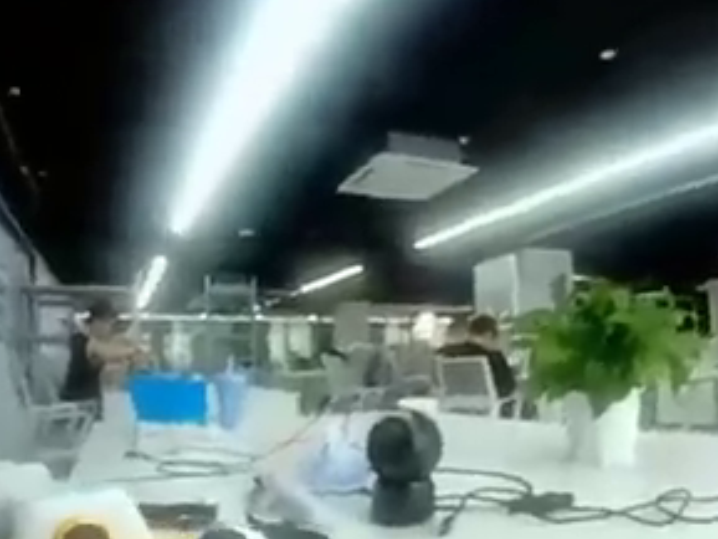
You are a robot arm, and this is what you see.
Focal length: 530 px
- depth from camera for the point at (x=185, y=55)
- 2.665 m
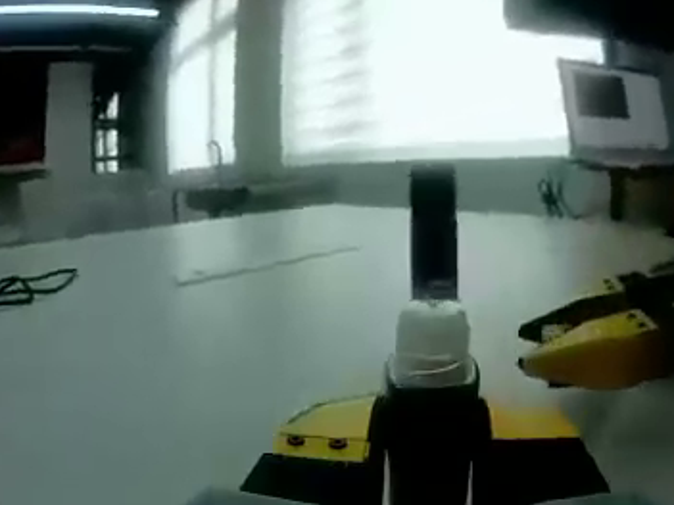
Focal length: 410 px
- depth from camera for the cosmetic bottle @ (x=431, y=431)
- 0.097 m
